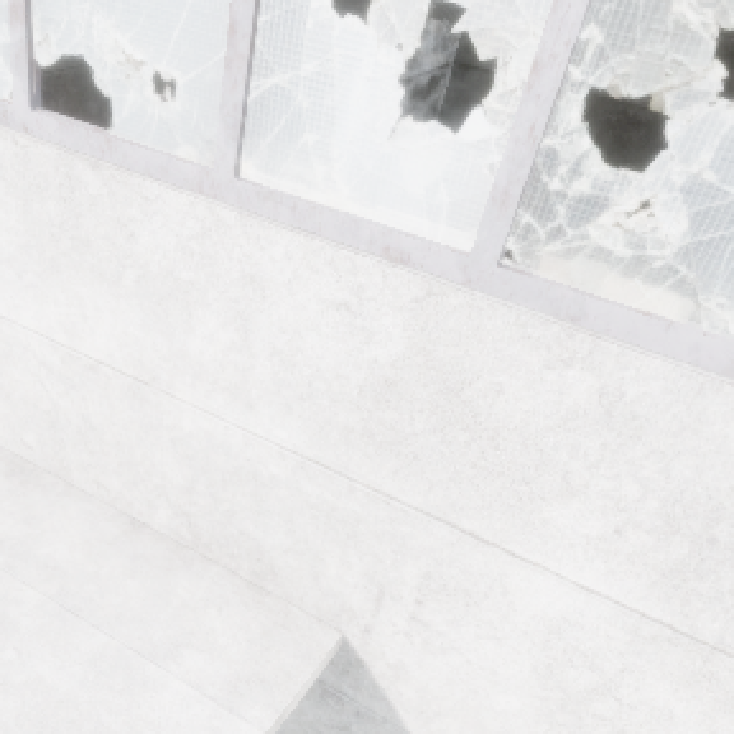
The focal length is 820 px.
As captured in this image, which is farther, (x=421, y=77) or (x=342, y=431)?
(x=421, y=77)

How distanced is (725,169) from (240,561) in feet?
53.4

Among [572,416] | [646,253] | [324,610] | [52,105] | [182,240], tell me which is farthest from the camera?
[646,253]

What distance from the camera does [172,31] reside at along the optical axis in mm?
10198

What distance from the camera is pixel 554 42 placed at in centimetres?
285

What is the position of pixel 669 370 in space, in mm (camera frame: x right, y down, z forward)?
(948, 51, 2969)

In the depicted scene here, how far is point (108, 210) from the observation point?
370cm

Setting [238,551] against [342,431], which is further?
[238,551]

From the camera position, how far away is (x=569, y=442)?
10.5 feet

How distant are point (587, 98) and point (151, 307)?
53.7 ft

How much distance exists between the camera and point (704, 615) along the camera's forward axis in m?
3.21

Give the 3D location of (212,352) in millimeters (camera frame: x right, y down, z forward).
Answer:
(-712, -53, 3739)

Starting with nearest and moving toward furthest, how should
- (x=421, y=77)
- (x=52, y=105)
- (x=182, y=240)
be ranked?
(x=182, y=240), (x=52, y=105), (x=421, y=77)

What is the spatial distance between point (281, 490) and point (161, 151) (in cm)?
157

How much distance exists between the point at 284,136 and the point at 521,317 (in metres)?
11.2

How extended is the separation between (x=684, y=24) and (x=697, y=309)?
5032 millimetres

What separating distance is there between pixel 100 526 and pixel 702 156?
1646 cm

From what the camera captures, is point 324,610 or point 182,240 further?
point 324,610

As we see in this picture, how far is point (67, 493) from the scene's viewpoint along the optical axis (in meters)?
4.46

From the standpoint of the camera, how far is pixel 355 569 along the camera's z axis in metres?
3.84

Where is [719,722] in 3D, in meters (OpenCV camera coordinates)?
(1.37, 1.42, 3.33)

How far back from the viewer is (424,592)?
3720 millimetres

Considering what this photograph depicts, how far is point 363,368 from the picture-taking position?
11.3 ft
